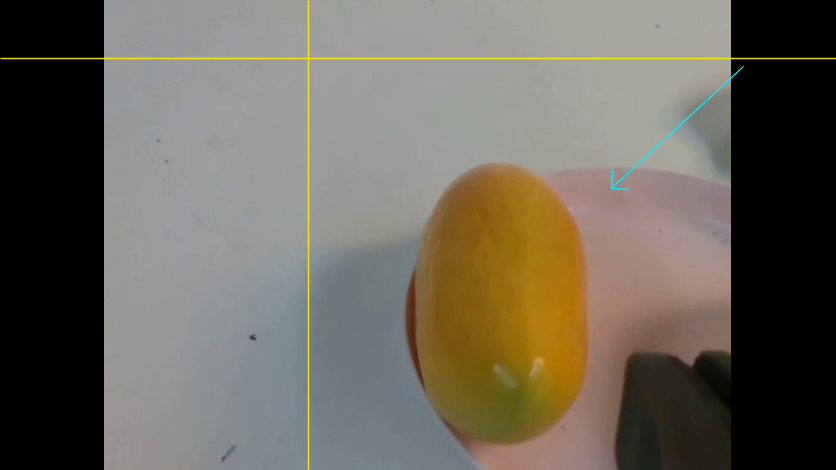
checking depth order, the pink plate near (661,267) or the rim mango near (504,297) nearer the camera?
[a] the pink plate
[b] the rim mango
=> b
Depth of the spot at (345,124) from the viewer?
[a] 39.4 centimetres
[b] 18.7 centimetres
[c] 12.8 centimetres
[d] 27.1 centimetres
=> a
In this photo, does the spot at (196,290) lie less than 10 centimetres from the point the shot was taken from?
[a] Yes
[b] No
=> b
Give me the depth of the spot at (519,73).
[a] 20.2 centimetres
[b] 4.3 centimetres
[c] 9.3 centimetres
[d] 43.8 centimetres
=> d
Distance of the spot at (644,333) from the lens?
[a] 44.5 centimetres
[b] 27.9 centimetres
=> b
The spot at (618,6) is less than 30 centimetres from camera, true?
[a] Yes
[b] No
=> b
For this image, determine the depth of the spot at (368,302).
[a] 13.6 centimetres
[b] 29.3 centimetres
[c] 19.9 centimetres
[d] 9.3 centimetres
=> b
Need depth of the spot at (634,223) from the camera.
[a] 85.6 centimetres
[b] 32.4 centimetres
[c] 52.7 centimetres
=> b
